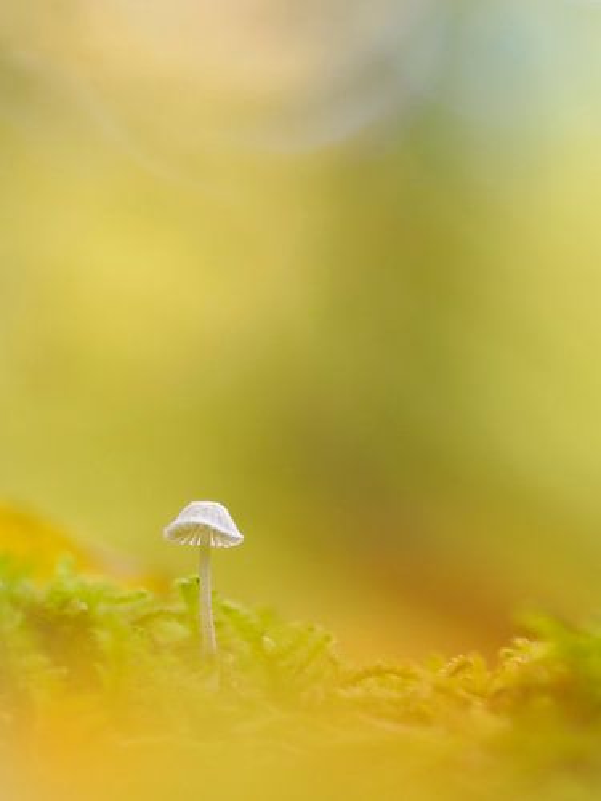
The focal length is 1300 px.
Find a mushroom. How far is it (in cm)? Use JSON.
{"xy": [205, 537], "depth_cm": 13.8}
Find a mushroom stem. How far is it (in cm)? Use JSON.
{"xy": [207, 604], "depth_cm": 12.9}
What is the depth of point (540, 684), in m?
0.11
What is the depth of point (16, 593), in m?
0.13
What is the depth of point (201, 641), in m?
0.13
